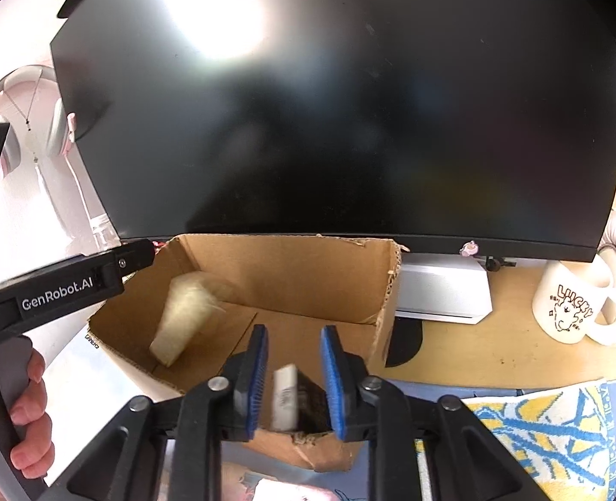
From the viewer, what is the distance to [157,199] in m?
0.260

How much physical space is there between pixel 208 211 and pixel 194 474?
24.6cm

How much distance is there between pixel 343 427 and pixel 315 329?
8.27 inches

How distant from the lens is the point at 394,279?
0.159 m

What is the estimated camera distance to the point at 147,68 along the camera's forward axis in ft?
0.538

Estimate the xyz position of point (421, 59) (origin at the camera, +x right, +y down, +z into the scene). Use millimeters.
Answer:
(75, -125, 127)

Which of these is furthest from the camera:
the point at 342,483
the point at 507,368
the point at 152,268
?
the point at 152,268

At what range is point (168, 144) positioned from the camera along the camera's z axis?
213 millimetres

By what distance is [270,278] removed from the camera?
0.262 meters

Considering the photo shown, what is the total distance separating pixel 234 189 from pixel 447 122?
0.603ft

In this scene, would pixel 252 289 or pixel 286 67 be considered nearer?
pixel 286 67

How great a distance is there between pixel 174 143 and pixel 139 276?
0.137 meters

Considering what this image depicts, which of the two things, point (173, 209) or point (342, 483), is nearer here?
point (342, 483)

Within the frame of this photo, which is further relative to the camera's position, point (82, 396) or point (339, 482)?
point (82, 396)

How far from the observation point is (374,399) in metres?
0.063

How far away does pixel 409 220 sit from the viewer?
0.203m

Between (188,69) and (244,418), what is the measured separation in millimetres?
234

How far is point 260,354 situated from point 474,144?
188 mm

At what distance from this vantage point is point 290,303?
27.6 centimetres

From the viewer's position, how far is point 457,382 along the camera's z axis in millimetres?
189

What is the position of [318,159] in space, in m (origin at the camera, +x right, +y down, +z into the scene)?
(0.009, -0.069, 0.193)

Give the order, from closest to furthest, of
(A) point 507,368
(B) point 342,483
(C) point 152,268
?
(B) point 342,483 → (A) point 507,368 → (C) point 152,268

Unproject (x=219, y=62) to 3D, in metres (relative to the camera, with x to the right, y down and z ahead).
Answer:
(-0.065, -0.146, 0.157)
